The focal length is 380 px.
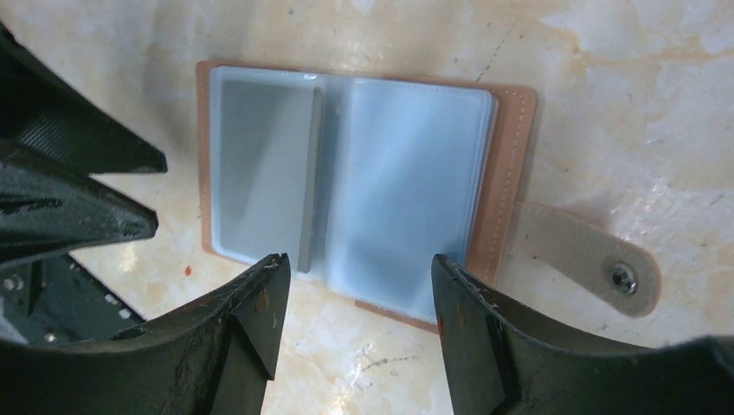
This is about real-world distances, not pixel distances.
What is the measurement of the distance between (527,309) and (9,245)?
190 millimetres

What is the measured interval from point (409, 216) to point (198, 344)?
0.336 ft

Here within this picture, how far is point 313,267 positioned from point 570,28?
0.15 metres

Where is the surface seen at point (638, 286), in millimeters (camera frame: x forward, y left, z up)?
(133, -98, -28)

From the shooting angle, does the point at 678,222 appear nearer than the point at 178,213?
Yes

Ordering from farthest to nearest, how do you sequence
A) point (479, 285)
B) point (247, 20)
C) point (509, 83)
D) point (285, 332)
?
1. point (285, 332)
2. point (247, 20)
3. point (509, 83)
4. point (479, 285)

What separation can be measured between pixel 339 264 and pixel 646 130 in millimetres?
130

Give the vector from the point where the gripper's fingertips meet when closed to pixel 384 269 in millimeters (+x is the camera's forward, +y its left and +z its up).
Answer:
(18, -12, -6)

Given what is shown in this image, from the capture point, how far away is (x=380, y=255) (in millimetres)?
167

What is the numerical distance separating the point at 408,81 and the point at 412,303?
95 millimetres

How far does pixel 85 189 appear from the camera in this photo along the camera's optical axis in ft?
0.48

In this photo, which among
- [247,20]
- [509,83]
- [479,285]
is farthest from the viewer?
[247,20]

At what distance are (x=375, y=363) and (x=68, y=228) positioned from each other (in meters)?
0.15

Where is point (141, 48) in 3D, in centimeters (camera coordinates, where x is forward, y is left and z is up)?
(21.1, 12.9, 9.2)

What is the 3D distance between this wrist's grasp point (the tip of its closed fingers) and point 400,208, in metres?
0.03

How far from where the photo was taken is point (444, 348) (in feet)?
0.41

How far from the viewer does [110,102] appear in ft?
0.76

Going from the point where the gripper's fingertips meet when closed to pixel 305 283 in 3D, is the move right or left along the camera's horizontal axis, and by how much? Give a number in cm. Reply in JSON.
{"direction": "left", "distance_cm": 2.9}

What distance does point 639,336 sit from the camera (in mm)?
137

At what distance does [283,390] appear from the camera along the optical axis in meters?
0.22

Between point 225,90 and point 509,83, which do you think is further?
point 225,90

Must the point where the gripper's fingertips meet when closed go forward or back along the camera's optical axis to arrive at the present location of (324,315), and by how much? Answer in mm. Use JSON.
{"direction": "forward", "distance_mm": 48}

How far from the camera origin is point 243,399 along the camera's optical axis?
3.70 inches

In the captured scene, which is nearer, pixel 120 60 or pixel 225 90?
pixel 225 90

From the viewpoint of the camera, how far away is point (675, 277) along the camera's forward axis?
12.8 cm

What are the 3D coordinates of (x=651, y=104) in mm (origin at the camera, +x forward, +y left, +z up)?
(121, -93, 35)

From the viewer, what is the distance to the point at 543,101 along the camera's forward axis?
0.439 ft
